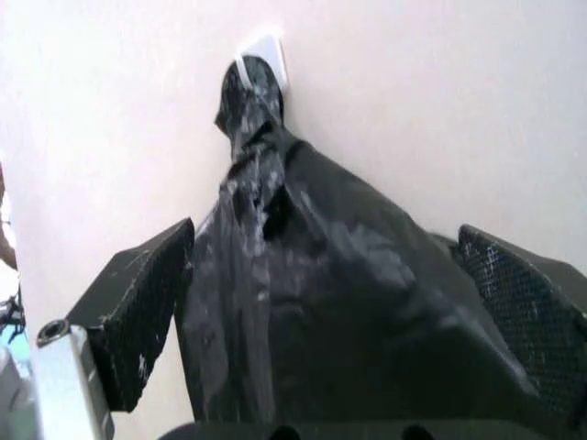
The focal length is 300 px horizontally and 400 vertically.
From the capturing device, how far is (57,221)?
18.08 inches

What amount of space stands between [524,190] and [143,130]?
1.281 feet

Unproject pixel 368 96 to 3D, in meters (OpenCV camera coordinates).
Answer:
(0.066, -0.079, 0.251)

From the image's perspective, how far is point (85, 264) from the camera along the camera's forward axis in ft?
1.432

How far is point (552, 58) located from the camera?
0.196 m

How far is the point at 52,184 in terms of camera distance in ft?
1.498

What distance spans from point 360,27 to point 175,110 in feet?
0.712

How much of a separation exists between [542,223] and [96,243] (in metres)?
0.504

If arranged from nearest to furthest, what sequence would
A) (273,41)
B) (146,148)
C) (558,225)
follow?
(558,225) → (273,41) → (146,148)

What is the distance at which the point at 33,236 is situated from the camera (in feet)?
1.600

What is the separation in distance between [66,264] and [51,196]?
8.3cm

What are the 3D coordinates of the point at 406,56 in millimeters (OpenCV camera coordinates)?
(93, -99, 236)

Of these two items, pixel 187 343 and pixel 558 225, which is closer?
pixel 558 225

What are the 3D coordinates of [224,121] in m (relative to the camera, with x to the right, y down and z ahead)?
(-0.059, -0.067, 0.269)

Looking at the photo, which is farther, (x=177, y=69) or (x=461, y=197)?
(x=177, y=69)

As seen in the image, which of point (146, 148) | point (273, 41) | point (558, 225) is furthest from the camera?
point (146, 148)

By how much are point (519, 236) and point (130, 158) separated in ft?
1.359

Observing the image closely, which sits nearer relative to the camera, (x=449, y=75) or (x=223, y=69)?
(x=449, y=75)

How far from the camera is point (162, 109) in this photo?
0.353 metres

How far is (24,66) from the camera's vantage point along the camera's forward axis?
1.522 feet

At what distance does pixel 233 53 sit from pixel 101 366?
284 mm

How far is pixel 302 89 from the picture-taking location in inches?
10.97

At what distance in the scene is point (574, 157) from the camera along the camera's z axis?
7.64 inches
